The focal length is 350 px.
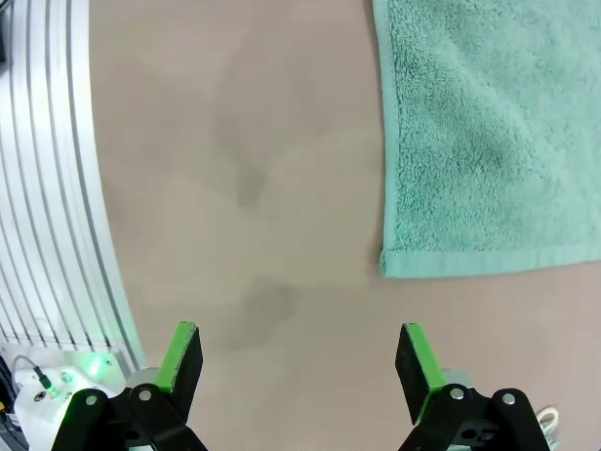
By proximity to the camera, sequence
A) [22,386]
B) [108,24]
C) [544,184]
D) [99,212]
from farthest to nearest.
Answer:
[22,386] > [99,212] > [544,184] > [108,24]

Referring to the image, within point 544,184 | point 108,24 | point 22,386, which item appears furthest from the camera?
point 22,386

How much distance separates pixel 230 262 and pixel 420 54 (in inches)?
6.07

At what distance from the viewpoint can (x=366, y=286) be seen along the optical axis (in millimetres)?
205

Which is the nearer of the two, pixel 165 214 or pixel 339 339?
pixel 165 214

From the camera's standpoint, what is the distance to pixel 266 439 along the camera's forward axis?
0.250 m

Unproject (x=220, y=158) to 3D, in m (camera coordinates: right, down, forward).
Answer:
(-0.042, -0.035, 0.179)

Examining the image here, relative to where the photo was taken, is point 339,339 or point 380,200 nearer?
point 380,200

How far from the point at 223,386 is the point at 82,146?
0.266 m

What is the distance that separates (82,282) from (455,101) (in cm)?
40.5

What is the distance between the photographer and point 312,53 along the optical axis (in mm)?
163

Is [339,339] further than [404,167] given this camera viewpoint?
Yes

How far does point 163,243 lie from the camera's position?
0.633 feet

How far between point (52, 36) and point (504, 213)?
0.436 metres

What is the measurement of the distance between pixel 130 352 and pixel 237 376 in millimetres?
237

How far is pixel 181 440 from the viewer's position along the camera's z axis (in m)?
0.077

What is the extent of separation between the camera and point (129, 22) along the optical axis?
0.500 ft

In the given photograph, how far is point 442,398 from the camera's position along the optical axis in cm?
8.4

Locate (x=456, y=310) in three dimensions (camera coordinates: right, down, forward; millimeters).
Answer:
(103, 56, 214)

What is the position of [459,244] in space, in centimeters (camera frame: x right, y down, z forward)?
(9.5, 1.1, 19.8)

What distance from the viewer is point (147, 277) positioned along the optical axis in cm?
19.9

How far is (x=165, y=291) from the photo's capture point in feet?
0.665

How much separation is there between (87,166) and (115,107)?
0.184 m
